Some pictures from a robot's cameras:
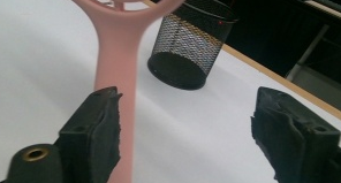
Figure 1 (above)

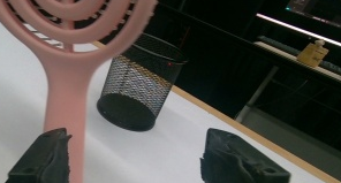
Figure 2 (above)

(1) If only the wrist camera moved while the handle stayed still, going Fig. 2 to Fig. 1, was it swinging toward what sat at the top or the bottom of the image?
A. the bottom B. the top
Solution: A
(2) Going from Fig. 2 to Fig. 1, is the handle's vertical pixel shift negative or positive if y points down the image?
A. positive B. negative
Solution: B
